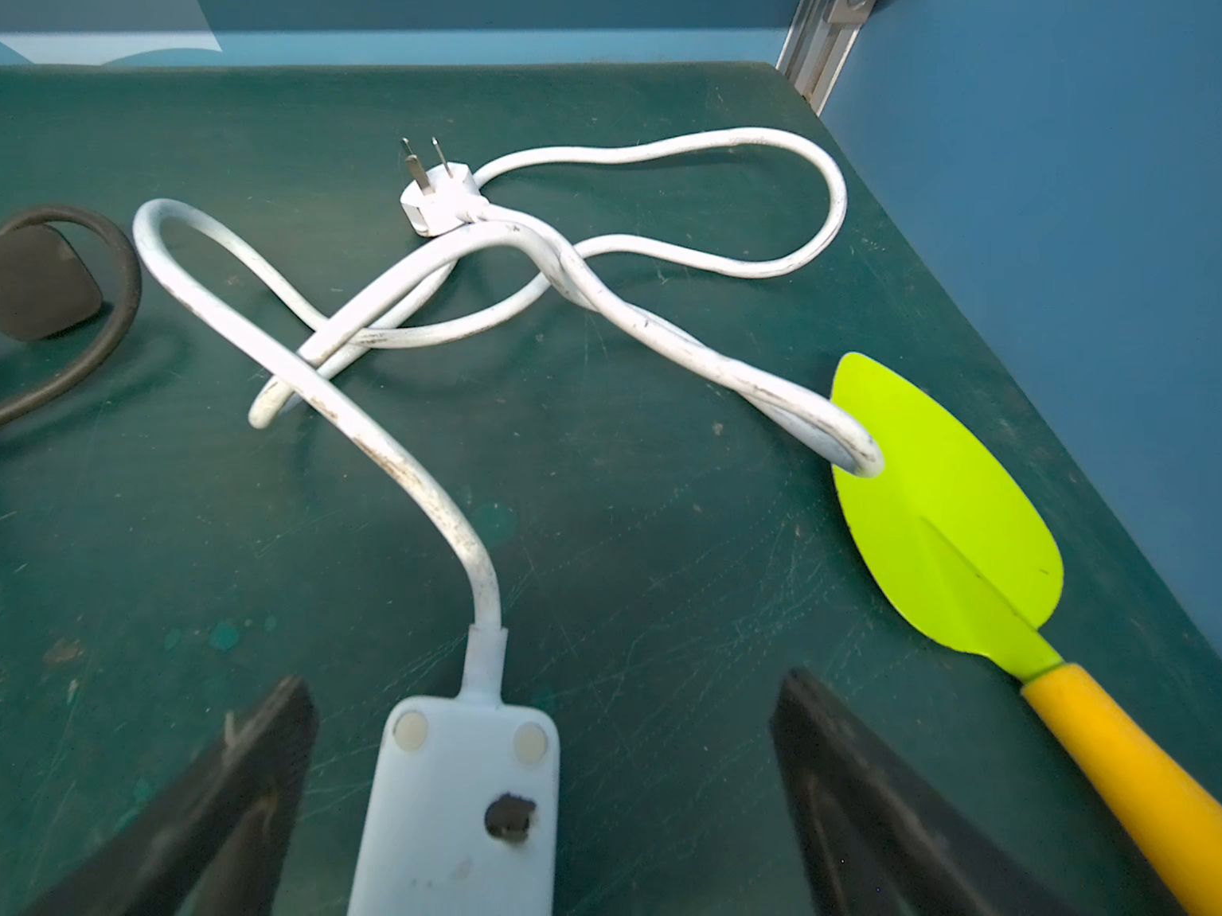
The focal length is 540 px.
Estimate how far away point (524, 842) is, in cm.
10.7
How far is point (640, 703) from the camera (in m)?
0.16
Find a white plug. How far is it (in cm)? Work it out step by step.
Position in the image: (439, 201)
Opposite edges: (400, 199), (465, 164)
Size in the image = √((465 − 400)² + (199 − 164)²) = 74 px
Actual size ≈ 3.6 cm
Distance from the camera = focal length × actual size ÷ size in the image = 540 × 3.6 ÷ 74 = 26.3 cm
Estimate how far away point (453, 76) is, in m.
0.36
